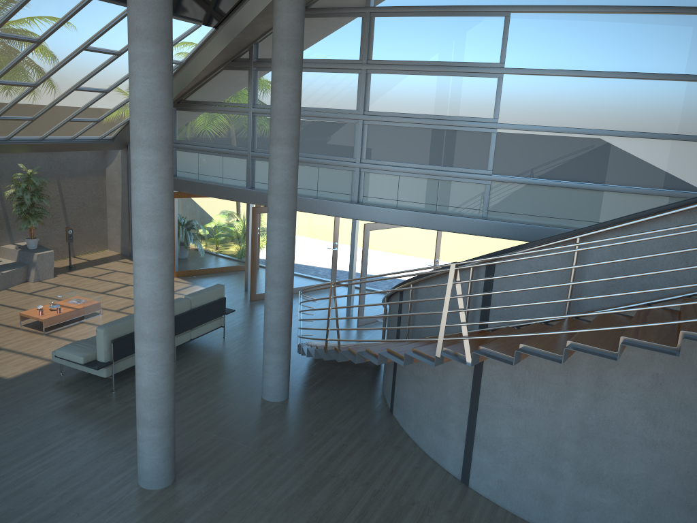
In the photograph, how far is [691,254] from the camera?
486 cm

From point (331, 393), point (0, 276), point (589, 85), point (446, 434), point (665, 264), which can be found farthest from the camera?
point (0, 276)

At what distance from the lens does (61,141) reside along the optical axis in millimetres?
12862

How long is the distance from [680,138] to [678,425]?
5.93 m

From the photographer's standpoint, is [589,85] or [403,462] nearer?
[403,462]

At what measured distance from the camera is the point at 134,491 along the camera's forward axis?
618cm

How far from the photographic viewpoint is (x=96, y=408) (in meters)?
7.78

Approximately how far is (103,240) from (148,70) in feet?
38.5

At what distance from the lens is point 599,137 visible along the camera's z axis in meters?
9.81

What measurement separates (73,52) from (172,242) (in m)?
5.55

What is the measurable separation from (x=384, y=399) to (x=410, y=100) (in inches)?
210

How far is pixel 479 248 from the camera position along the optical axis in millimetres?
19342

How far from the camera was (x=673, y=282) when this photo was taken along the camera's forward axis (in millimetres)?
4961

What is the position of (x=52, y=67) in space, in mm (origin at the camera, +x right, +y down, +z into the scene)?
(-4765, -3131, 9725)

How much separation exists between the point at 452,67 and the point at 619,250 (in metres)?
6.11

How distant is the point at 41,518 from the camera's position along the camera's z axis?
18.7ft

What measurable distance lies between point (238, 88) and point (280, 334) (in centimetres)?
648

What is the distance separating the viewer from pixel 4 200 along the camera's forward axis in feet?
43.5

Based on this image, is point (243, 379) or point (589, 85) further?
point (589, 85)

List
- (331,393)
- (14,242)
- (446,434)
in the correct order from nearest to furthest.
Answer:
(446,434)
(331,393)
(14,242)

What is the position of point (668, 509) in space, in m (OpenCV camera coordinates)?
(2.81, 2.18, 5.30)

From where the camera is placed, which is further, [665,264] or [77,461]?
[77,461]

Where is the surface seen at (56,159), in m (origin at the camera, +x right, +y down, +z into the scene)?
(-6.89, -2.42, 14.27)
